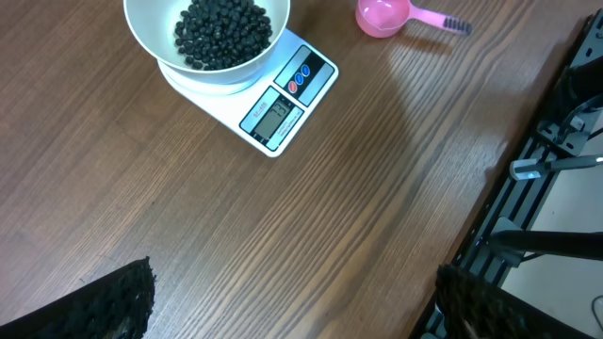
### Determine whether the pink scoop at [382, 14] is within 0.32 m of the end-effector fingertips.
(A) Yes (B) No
B

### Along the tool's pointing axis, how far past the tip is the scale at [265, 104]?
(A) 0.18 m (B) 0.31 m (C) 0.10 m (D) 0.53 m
B

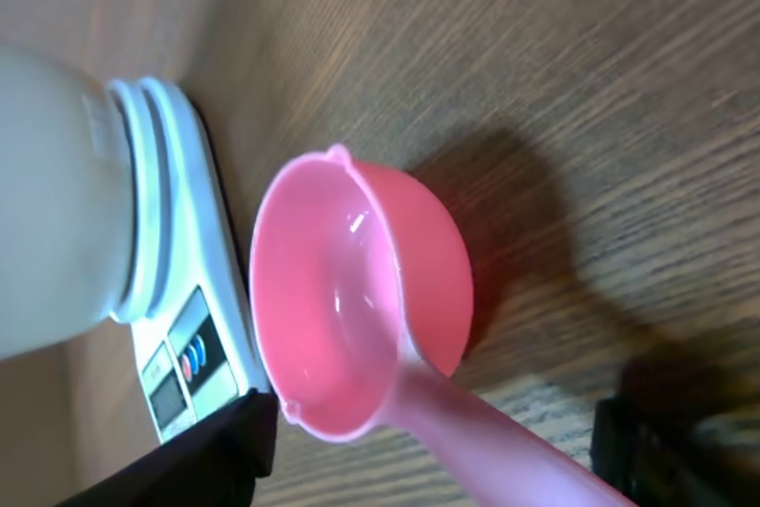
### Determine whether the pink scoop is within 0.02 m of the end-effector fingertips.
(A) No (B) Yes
A

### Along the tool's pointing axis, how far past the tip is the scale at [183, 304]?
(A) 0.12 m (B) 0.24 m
A

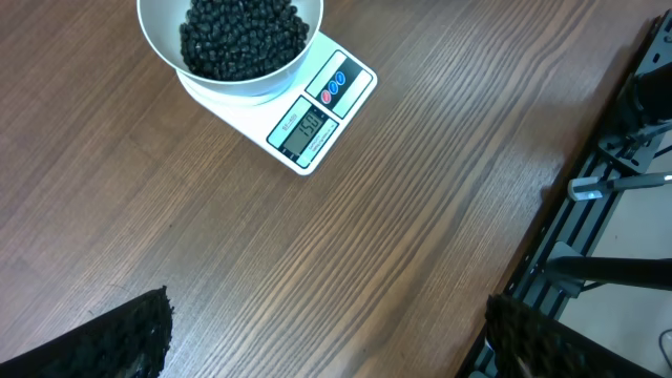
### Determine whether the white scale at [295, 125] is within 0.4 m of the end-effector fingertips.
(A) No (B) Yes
B

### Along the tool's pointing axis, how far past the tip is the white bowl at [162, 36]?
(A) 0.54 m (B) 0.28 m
B

